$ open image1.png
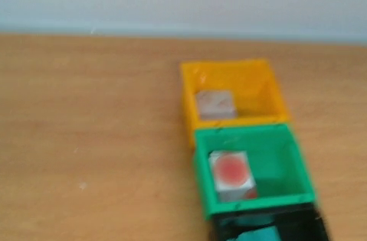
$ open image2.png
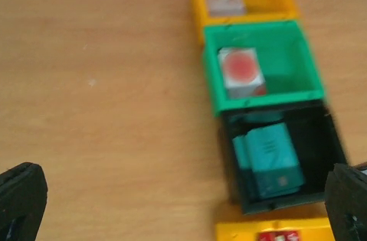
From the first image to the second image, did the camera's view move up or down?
down
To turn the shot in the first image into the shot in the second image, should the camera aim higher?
no
